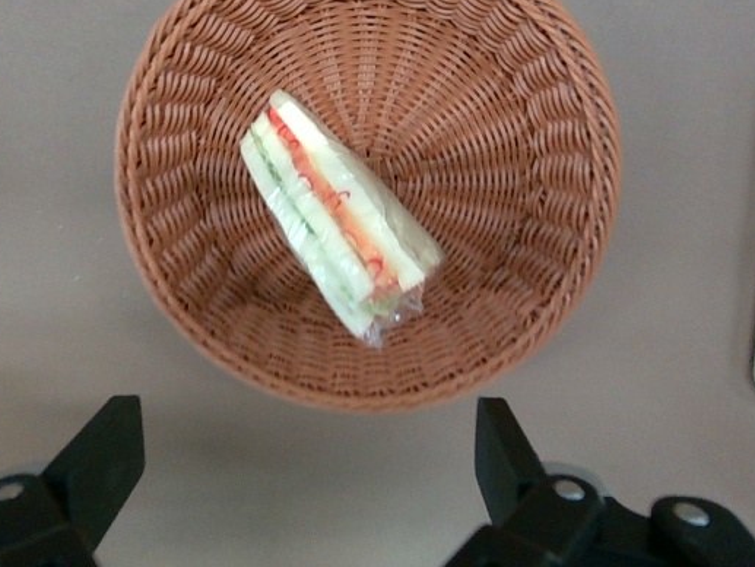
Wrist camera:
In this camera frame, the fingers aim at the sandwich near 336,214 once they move up.
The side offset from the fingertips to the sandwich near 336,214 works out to 0.3cm right.
